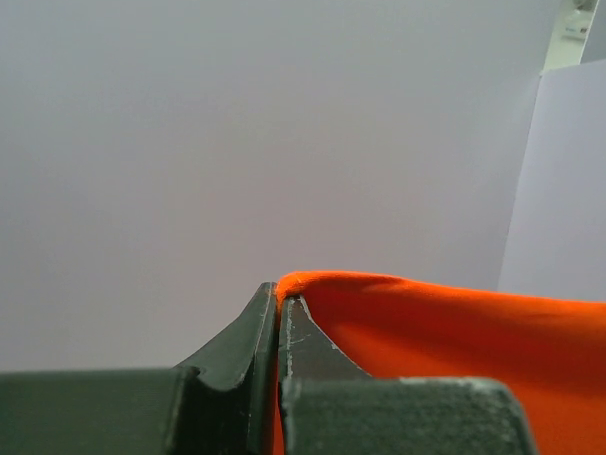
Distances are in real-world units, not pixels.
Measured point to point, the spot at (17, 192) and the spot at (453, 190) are 84 cm apart.
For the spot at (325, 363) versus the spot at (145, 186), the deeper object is the spot at (145, 186).
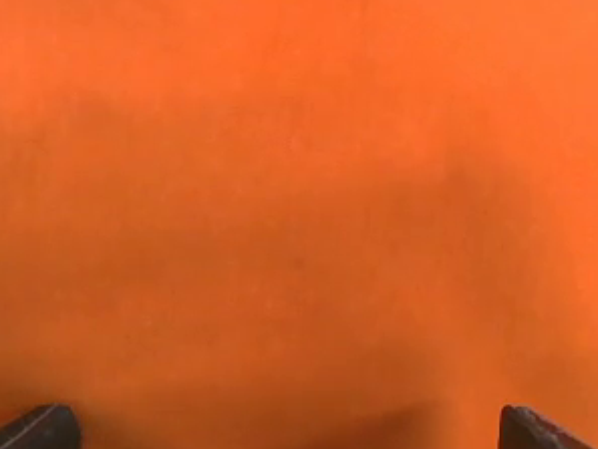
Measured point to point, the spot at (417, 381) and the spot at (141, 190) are 7 cm apart.
